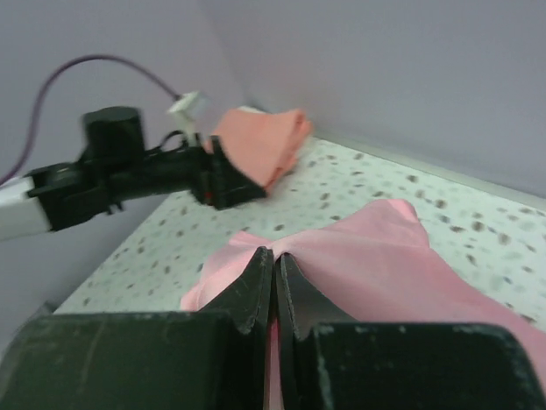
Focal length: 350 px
depth to the spot at pixel <385, 38> (centimetres) ... 53
true distance the spot at pixel <186, 67> to the spot at pixel <272, 61> (centimetres) ... 22
nearer to lens (the spot at pixel <241, 281> / the spot at pixel <272, 61>) ... spot at pixel <241, 281>
depth at the spot at pixel <464, 27> (centimetres) ... 44
the spot at pixel <421, 209> distance from the spot at pixel <385, 38> (centimetres) ... 29
the spot at pixel <135, 206> camera range (centimetres) ... 88
depth to the spot at pixel <186, 67> (centimetres) ... 85
the spot at pixel <421, 209> camera range (centimetres) ... 60
